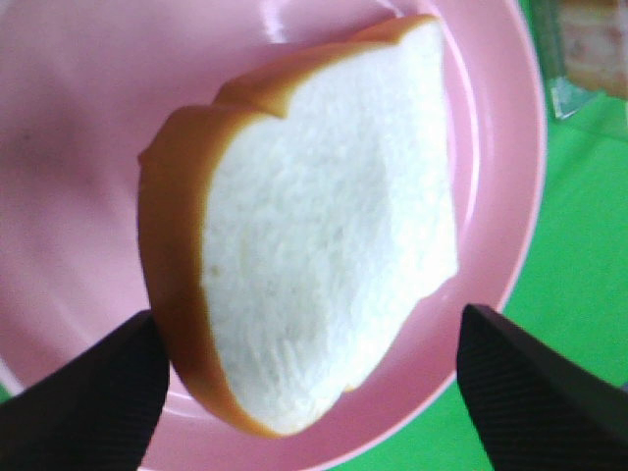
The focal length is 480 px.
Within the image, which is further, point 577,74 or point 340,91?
point 577,74

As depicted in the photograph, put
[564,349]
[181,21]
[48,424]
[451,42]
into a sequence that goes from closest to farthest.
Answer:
[48,424] < [181,21] < [451,42] < [564,349]

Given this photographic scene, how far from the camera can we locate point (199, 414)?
18.0 centimetres

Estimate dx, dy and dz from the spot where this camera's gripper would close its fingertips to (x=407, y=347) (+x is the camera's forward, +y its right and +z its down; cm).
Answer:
(10.0, 4.4, 2.9)

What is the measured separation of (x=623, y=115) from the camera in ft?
0.704

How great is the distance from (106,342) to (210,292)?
25 mm

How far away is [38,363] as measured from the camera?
139 mm

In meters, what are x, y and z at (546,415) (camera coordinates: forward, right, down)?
(0.082, 0.039, 0.034)

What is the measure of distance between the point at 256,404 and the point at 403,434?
0.591ft

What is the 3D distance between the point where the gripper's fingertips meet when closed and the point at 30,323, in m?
0.082

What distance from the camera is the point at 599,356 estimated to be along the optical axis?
13.22 inches

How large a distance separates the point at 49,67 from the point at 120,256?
5.9cm

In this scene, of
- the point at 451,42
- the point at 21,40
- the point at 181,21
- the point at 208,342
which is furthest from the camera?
the point at 451,42

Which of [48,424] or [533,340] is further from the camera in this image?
[533,340]

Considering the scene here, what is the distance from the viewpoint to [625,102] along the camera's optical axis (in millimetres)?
211

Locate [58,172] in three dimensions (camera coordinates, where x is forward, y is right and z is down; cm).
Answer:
(14.0, -7.3, -1.2)

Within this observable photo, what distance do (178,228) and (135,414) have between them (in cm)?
4.1

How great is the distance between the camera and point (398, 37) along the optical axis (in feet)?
0.449

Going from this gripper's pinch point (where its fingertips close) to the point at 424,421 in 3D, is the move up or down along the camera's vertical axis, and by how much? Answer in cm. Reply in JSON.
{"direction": "down", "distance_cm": 8.1}

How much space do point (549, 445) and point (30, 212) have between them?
0.446ft

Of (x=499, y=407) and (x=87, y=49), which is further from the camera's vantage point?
(x=87, y=49)

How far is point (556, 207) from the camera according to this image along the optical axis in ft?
0.887

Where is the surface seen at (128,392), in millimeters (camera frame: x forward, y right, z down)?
(96, -36, 35)

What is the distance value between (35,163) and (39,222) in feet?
0.056

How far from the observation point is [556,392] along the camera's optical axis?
0.259 feet

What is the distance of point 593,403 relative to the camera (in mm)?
75

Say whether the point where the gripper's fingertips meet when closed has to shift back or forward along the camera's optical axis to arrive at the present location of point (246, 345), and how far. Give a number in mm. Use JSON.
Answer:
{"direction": "back", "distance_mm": 18}
